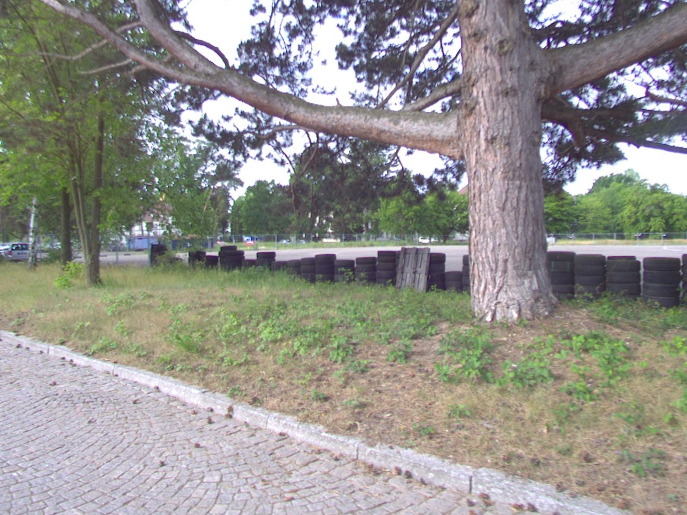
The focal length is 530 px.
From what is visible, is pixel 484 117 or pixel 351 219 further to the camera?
pixel 351 219

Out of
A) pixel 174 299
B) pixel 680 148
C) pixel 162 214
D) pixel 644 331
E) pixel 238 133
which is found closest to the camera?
pixel 644 331

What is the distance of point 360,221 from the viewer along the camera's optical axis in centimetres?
1241

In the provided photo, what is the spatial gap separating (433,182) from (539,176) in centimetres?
688

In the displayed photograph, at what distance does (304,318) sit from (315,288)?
480 cm

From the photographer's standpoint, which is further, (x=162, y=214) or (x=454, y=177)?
(x=162, y=214)

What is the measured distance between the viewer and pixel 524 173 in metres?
5.81

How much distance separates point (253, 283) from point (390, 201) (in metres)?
4.30

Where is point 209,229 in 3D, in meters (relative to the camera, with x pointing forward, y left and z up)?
(18.35, 4.63, 0.94)

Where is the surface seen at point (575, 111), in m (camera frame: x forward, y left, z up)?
(7.12, -3.15, 1.92)

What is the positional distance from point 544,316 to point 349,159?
7.34m

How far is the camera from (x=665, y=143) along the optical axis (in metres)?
8.52

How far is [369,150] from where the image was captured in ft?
39.8

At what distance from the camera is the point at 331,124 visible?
8050mm

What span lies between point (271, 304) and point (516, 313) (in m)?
4.48

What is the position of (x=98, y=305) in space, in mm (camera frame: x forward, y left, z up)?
(10114, 4641, -871)

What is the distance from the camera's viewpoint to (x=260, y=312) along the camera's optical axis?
8633 mm

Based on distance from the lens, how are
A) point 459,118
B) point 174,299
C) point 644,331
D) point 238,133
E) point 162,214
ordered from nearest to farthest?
point 644,331
point 459,118
point 174,299
point 238,133
point 162,214

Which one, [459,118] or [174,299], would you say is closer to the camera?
[459,118]

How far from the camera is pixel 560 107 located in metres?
7.00

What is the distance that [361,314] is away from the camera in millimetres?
7539

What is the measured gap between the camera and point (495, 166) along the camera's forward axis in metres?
5.87

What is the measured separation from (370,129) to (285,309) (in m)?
3.30
